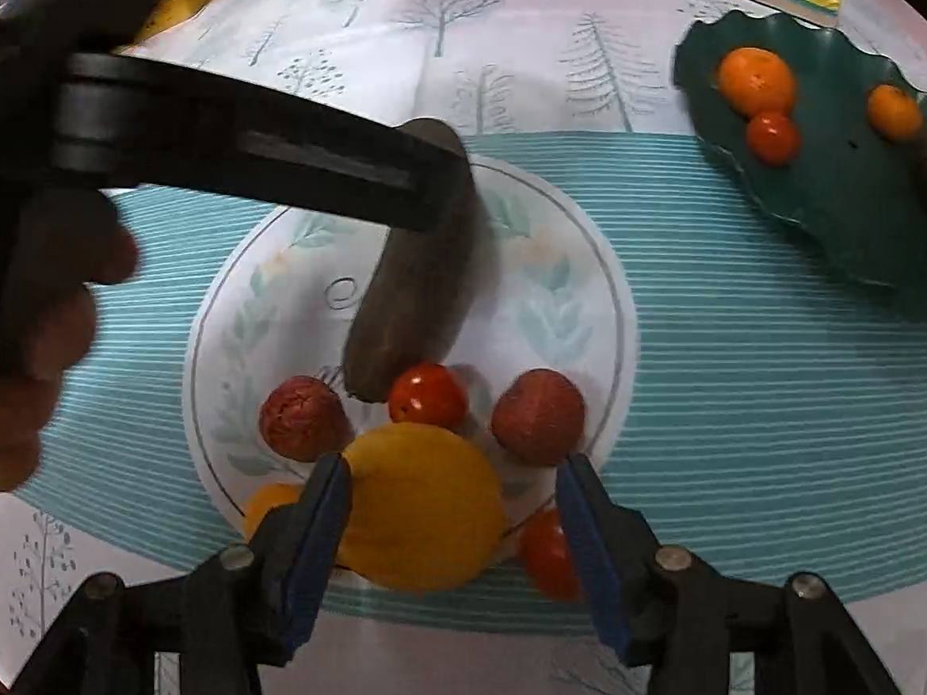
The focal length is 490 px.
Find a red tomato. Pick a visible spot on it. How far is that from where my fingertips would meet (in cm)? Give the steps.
Where the fingertips would meet: at (456, 471), depth ≈ 12.9 cm
Red tomato: at (426, 395), depth ≈ 15.8 cm
Ahead = object depth - fingertip depth = 15.8 - 12.9 = 2.9 cm
Right of the fingertips ≈ -1.0 cm
Down from the fingertips ≈ -1.8 cm
Total distance = √(ahead² + right² + down²) = √(2.9² + (-1.0)² + (-1.8)²) = 3.6 cm
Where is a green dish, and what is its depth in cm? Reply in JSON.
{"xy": [848, 194], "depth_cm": 17.8}
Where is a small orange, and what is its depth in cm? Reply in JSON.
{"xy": [757, 83], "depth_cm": 18.6}
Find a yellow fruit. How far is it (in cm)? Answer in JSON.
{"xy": [426, 520], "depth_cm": 10.4}
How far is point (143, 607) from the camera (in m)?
0.061
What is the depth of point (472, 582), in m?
0.148
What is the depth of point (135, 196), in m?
0.281
